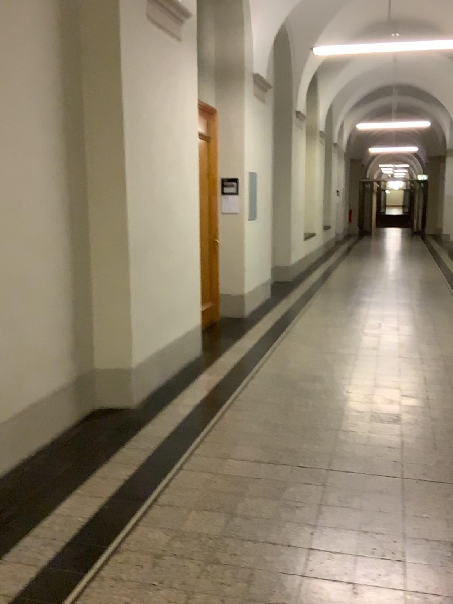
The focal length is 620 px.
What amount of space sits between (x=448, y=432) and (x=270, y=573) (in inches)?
74.6

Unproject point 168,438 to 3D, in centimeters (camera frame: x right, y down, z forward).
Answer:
(-36, 86, 392)

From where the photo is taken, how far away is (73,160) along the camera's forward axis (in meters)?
4.09

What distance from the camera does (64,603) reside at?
2.35m

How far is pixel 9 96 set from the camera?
333cm

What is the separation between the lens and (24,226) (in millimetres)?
3538

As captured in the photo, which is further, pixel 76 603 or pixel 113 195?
pixel 113 195

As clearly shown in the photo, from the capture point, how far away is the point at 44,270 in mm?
3785

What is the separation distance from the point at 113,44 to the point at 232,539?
3.14 metres

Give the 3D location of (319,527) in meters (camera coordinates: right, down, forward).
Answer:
(0.43, 1.04, 2.85)

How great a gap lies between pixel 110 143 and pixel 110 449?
2.01 metres

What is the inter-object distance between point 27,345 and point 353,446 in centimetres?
203

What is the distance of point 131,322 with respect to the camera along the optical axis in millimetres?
4507

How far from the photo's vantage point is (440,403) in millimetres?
4428

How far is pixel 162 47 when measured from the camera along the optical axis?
4.86 meters

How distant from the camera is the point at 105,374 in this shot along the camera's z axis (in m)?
4.46

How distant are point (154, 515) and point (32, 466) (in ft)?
3.05

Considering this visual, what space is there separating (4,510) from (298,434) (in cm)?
179

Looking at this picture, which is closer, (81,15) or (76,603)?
(76,603)

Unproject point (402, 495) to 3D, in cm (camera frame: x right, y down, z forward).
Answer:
(89, 98, 313)
